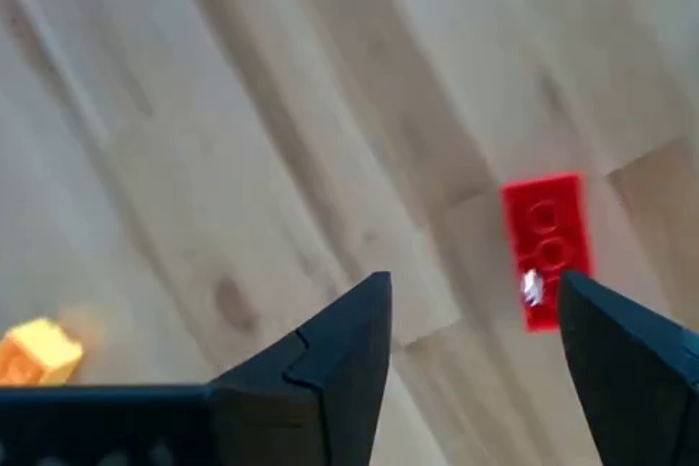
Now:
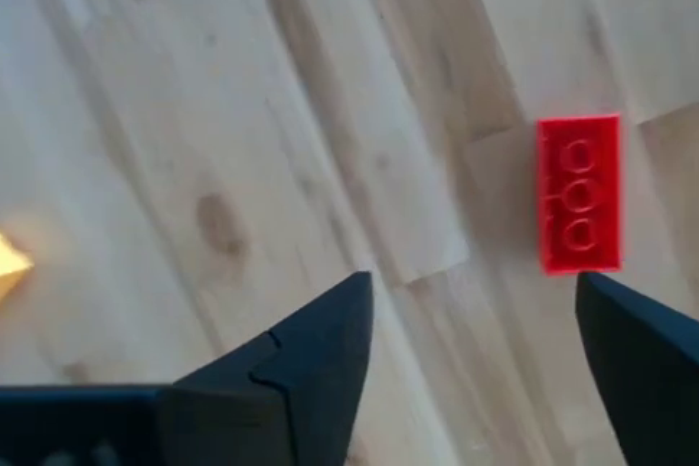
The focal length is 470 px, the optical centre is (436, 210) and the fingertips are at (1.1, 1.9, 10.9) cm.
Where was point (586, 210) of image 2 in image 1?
[558, 267]
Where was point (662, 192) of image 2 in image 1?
[642, 237]
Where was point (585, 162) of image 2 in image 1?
[551, 221]
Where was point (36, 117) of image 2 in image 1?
[76, 223]
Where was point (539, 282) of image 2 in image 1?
[530, 335]
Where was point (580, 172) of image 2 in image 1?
[547, 231]
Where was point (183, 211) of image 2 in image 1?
[204, 295]
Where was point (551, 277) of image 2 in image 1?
[541, 330]
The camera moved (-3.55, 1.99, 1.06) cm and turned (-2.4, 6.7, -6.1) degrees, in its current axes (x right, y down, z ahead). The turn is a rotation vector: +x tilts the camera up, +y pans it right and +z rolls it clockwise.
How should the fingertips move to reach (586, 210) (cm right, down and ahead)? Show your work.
Same point in image 1: (558, 267)
Lens distortion: small
Without the rotation = (558, 267) rotated by (2.4, -6.7, 6.1) degrees = (495, 255)
Shift in x = 495 − 586 = -91 px
Pixels from centre = 495 − 436 = 59 px
Depth = (focal length × move right − pixels from centre × move ahead) ÷ shift = (470 × (-3.55) − 59 × 1.06) ÷ (-91) = (-1668.5 − 62.54) ÷ (-91) = -1731.04 ÷ (-91) = 19.0 cm
Right of the camera = (x − centre x) × depth ÷ focal length = (586 − 436) × 19.0 ÷ 470 = 6.1 cm
Down from the camera = (y − centre y) × depth ÷ focal length = (210 − 210) × 19.0 ÷ 470 = 0.0 cm
From the fingertips = (right, down, depth) − fingertips = (6.1, 0.0, 19.0) − (1.1, 1.9, 10.9) = (5.0, -1.9, 8.1) cm
Would closing now pinch that exact spot? no
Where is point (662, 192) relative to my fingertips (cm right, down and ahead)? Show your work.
Same point in image 1: (642, 237)
Lens distortion: small
Without the rotation = (642, 237) rotated by (2.4, -6.7, 6.1) degrees = (576, 235)
Shift in x = 576 − 662 = -86 px
Pixels from centre = 576 − 436 = 140 px
Depth = (focal length × move right − pixels from centre × move ahead) ÷ shift = (470 × (-3.55) − 140 × 1.06) ÷ (-86) = (-1668.5 − 148.4) ÷ (-86) = -1816.9 ÷ (-86) = 21.1 cm
Right of the camera = (x − centre x) × depth ÷ focal length = (662 − 436) × 21.1 ÷ 470 = 10.1 cm
Down from the camera = (y − centre y) × depth ÷ focal length = (192 − 210) × 21.1 ÷ 470 = -0.8 cm
From the fingertips = (right, down, depth) − fingertips = (10.1, -0.8, 21.1) − (1.1, 1.9, 10.9) = (9.0, -2.7, 10.2) cm
Would closing now pinch that exact spot? no
